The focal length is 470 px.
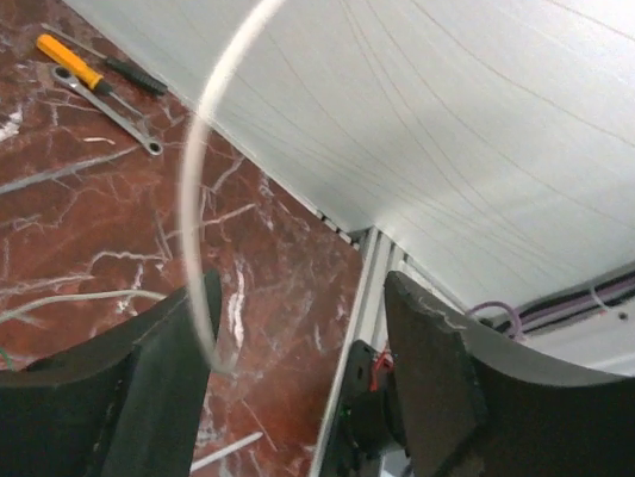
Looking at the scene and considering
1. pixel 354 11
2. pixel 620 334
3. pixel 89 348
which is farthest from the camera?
pixel 354 11

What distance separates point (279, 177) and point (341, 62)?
0.563 ft

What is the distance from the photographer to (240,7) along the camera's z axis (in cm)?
55.5

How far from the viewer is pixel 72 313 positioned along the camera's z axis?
0.381m

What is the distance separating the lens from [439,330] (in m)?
0.095

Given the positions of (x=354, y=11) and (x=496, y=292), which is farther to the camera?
(x=496, y=292)

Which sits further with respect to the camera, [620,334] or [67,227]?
[67,227]

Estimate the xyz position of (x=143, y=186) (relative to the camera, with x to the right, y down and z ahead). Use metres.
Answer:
(-0.184, -0.055, 0.485)

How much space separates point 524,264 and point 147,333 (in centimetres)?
70.8

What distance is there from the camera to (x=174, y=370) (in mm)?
98

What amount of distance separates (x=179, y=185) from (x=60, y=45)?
0.193 metres

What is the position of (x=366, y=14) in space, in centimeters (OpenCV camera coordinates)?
(5.6, -25.6, 52.4)

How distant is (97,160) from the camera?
0.462 metres

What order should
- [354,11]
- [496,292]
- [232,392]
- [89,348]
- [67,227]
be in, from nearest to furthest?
1. [89,348]
2. [67,227]
3. [232,392]
4. [354,11]
5. [496,292]

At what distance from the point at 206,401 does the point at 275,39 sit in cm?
42.4

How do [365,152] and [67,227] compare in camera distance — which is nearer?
[67,227]

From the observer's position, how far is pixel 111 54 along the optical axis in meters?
0.537

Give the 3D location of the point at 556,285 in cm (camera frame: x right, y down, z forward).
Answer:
(36.6, 7.2, 72.2)

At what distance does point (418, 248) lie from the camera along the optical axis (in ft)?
2.444

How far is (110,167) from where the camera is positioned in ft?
1.536

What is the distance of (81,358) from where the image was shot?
0.079 meters

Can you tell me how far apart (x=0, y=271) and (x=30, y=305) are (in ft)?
0.118

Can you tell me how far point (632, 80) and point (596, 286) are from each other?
0.326m
